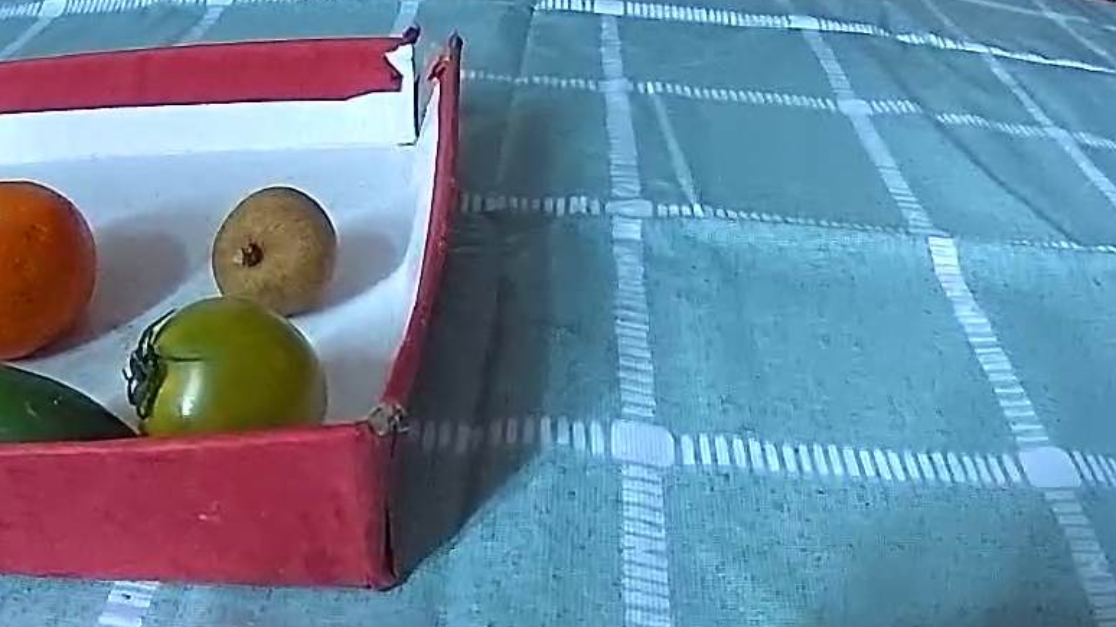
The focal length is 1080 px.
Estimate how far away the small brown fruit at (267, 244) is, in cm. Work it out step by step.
Actual size: about 2.8 cm
Edges: (219, 228), (334, 267)
Size in the image = sqrt((334 - 219)^2 + (267 - 228)^2) = 121 px
Distance from the camera = focal length * actual size / size in the image = 1080 * 2.8 / 121 = 25.0 cm
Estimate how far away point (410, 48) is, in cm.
30.9
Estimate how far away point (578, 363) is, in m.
0.233
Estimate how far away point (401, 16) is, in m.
0.453
